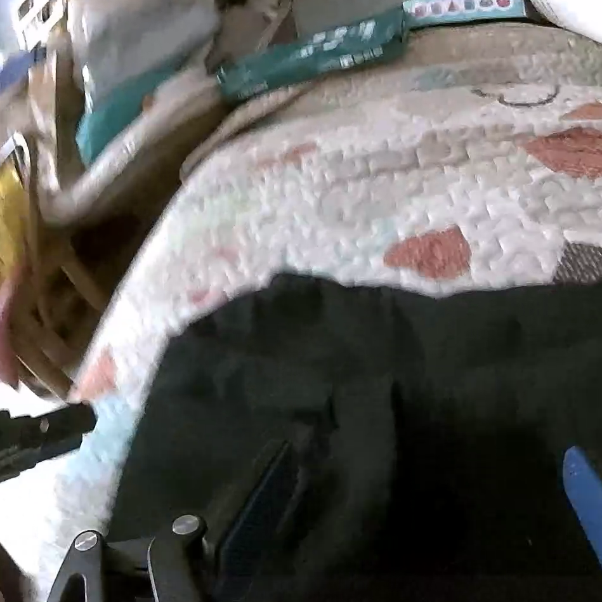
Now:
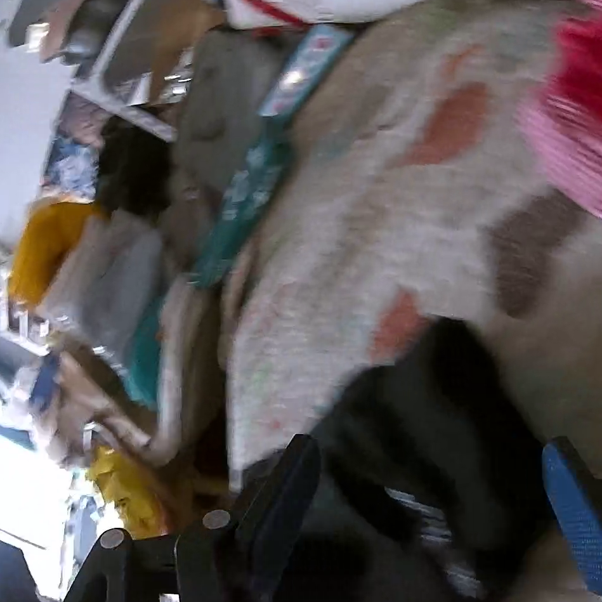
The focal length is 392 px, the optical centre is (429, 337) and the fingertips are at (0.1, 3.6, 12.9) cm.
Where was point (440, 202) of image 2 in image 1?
[533, 195]
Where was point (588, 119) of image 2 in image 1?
out of view
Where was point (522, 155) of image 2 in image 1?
out of view
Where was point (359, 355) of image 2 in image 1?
[372, 252]
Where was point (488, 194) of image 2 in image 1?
[580, 219]
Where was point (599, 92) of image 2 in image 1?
out of view
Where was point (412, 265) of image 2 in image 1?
[475, 218]
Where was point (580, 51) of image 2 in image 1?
out of view
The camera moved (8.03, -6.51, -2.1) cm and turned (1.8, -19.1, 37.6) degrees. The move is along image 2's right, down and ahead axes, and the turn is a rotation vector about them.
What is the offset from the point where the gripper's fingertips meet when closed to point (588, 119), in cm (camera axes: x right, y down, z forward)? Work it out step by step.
Same point in image 1: out of view, so can't triangulate
Depth by eye: about 19.3 cm
Right of the camera: about 9.5 cm
Down from the camera: about -13.0 cm
From the fingertips = (right, down, depth) - fingertips = (9.5, -13.0, 19.3) - (0.1, 3.6, 12.9) = (9.4, -16.6, 6.4) cm
Would closing now pinch that exact spot? no
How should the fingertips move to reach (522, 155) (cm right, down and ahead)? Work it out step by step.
Same point in image 1: out of view, so can't triangulate
Depth by eye: about 24.8 cm
Right of the camera: about 6.6 cm
Down from the camera: about -12.8 cm
From the fingertips = (right, down, depth) - fingertips = (6.6, -12.8, 24.8) - (0.1, 3.6, 12.9) = (6.5, -16.4, 11.9) cm
Would closing now pinch that exact spot? no
